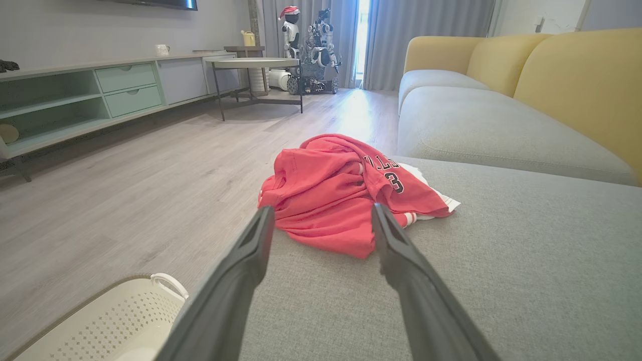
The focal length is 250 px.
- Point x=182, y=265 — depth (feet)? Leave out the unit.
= 2.5
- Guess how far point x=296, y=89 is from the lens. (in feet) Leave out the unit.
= 10.6
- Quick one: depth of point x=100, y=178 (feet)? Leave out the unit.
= 4.0
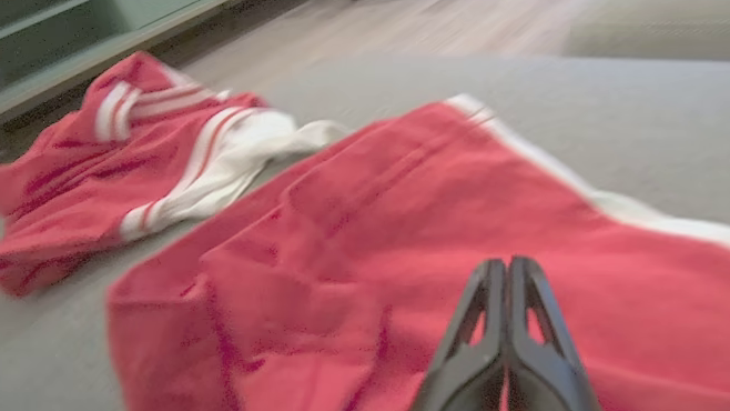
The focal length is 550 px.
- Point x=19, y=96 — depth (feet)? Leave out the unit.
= 6.4
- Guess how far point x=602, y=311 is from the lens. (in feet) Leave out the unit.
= 0.5
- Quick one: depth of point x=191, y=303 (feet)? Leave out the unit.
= 0.5
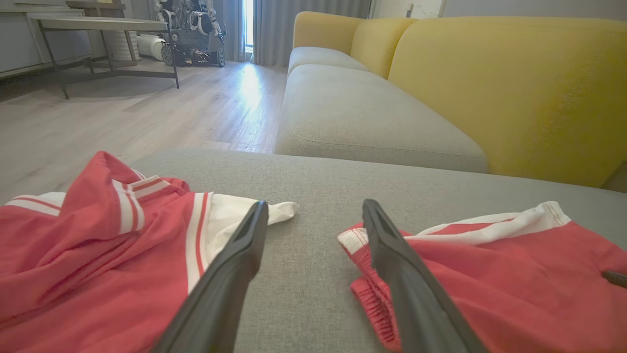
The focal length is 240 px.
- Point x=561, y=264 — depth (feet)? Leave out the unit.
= 0.7
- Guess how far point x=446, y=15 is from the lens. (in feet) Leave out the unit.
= 4.8
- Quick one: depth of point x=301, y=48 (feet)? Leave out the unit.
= 7.5
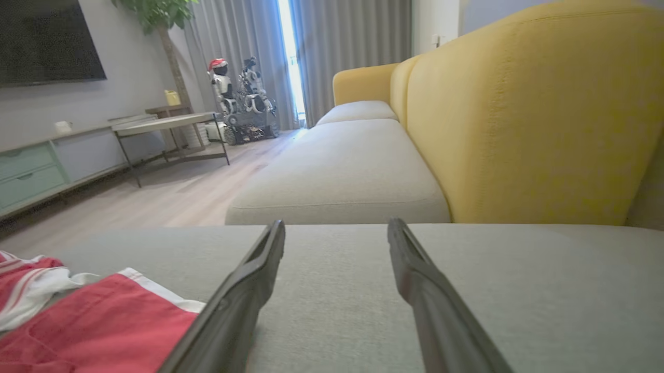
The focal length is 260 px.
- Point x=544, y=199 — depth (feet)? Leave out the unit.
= 1.5
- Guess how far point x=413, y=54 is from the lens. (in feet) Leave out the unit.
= 9.8
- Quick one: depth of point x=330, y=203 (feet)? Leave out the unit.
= 1.9
